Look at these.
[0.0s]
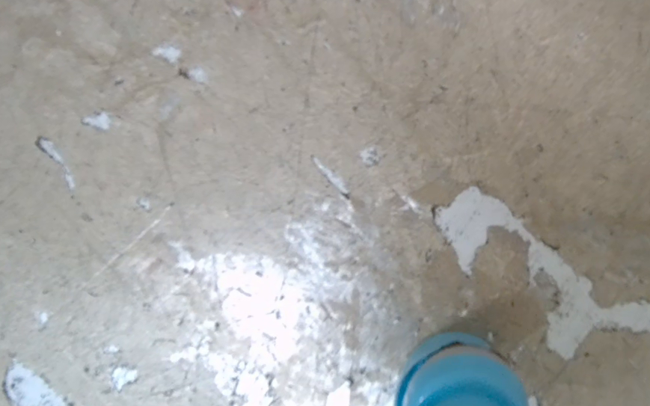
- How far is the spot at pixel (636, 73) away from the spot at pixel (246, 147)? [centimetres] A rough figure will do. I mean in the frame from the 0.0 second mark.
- 9cm
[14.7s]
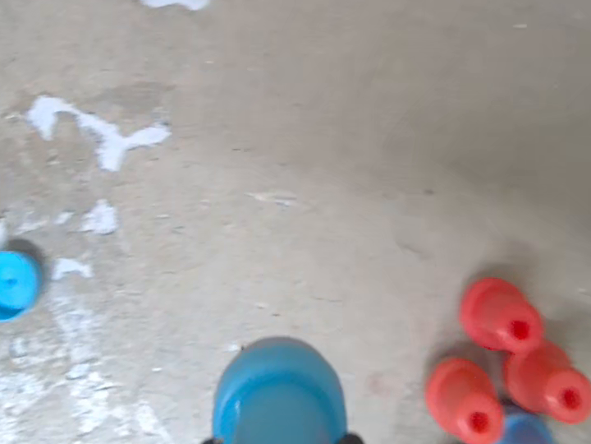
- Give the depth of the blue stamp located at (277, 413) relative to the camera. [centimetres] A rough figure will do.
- 10cm
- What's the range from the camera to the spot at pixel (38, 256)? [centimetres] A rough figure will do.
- 23cm
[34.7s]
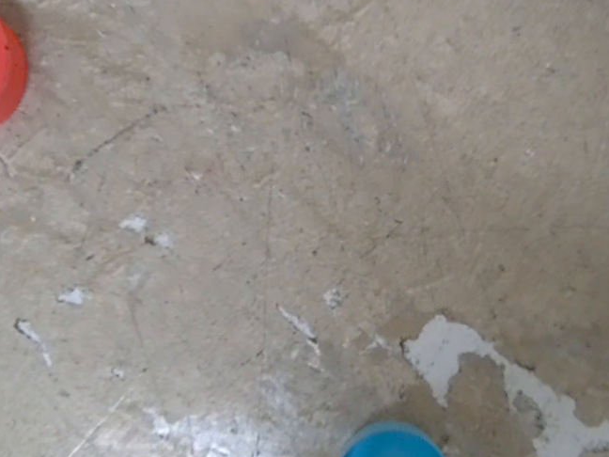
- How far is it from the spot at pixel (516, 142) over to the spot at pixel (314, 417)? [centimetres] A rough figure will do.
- 7cm
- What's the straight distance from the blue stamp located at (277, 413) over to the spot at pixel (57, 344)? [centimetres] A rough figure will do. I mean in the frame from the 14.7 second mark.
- 17cm
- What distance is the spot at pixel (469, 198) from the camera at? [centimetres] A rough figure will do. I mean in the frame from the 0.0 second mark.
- 11cm
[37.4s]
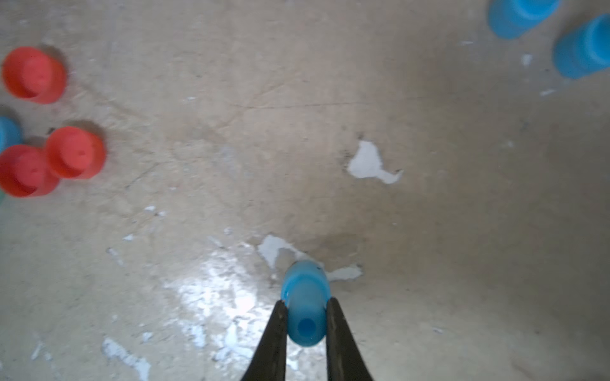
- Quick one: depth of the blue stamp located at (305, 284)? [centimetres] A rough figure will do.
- 10cm
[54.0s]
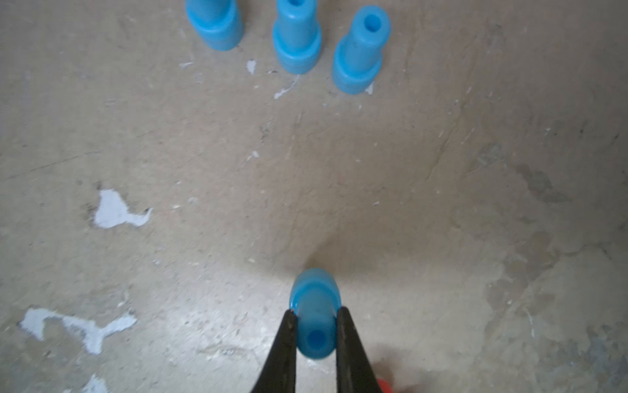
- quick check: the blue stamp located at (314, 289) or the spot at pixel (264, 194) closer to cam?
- The blue stamp located at (314, 289)
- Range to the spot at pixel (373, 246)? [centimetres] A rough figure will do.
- 14cm
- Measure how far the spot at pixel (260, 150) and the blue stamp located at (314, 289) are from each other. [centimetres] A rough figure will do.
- 8cm
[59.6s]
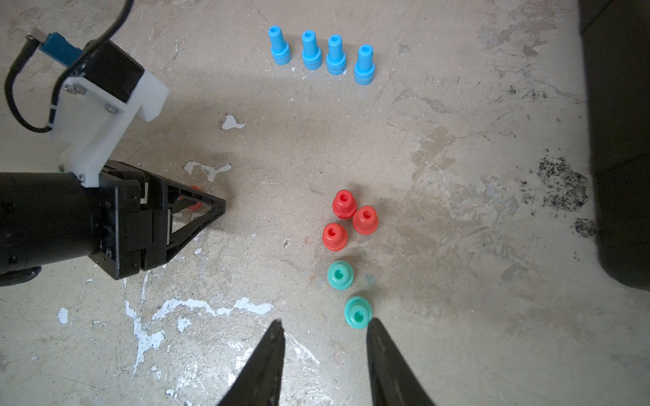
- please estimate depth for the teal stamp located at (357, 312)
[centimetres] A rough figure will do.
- 20cm
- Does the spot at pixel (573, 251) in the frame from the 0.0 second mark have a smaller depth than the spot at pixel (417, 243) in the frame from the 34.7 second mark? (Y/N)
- Y
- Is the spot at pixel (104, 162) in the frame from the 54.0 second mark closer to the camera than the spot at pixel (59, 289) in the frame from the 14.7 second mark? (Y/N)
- Y
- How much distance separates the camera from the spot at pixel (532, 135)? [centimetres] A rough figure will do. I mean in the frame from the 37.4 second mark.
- 13cm
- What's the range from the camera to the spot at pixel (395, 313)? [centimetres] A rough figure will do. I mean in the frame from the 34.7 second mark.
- 14cm
